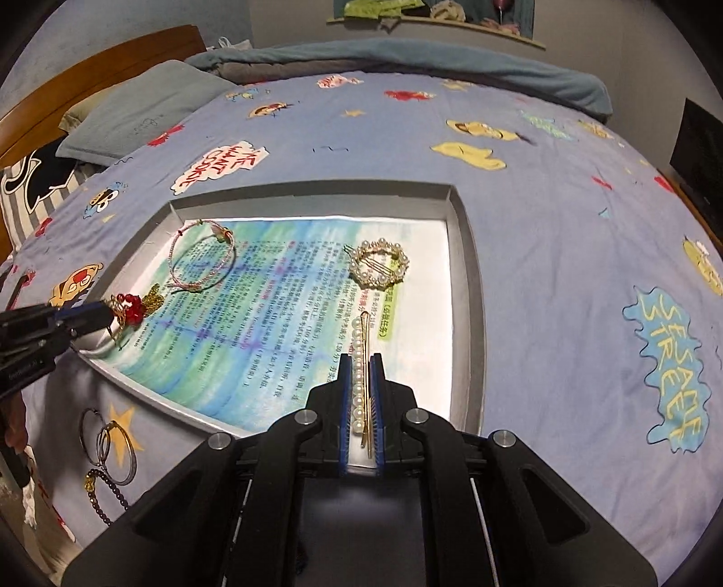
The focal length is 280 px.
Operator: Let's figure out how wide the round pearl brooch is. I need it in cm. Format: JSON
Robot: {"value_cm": 4.2}
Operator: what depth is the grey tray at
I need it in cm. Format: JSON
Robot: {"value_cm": 14.7}
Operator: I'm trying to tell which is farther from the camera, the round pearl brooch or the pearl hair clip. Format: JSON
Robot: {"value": "round pearl brooch"}
